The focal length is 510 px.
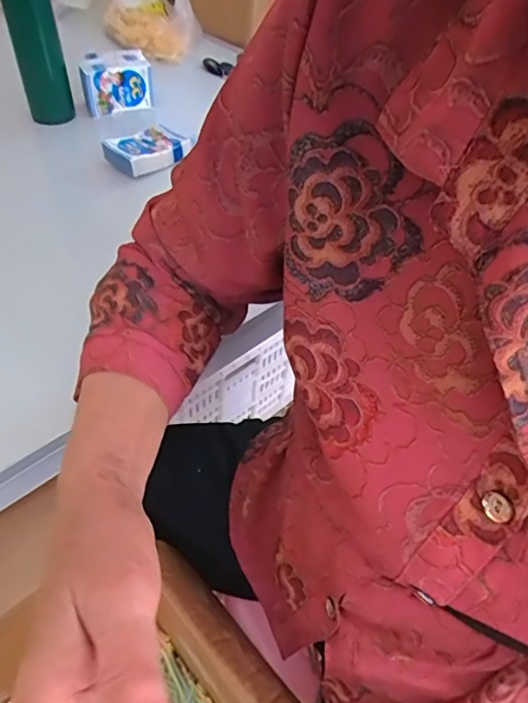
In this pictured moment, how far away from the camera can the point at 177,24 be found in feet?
3.597

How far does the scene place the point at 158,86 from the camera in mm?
925

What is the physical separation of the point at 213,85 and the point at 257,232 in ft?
3.171

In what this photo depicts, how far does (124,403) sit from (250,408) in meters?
0.929

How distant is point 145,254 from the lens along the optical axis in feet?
1.154

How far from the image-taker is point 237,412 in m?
1.161

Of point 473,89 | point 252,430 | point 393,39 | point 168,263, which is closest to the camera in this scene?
point 473,89

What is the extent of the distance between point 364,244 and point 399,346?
5.2 cm

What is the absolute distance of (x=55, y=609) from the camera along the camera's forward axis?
18.0cm

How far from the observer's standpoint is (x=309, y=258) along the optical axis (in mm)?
249

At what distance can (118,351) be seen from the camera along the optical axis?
0.304 m

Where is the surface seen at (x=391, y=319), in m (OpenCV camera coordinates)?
(0.062, -0.016, 0.248)

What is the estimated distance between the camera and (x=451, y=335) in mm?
228

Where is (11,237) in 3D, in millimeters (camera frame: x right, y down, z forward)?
(-524, -238, 1047)

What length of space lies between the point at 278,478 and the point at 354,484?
16.8cm

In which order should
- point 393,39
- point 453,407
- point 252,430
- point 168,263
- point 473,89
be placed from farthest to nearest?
point 252,430 → point 168,263 → point 453,407 → point 393,39 → point 473,89

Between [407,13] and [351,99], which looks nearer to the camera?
[407,13]

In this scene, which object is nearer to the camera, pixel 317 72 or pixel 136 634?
pixel 136 634

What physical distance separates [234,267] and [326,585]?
223 millimetres

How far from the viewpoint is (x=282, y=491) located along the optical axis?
437 millimetres

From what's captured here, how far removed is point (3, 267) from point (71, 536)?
1.072m

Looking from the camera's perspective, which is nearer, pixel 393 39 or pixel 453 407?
pixel 393 39

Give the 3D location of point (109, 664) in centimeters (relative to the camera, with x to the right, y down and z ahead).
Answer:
(-5.0, 10.1, 16.3)
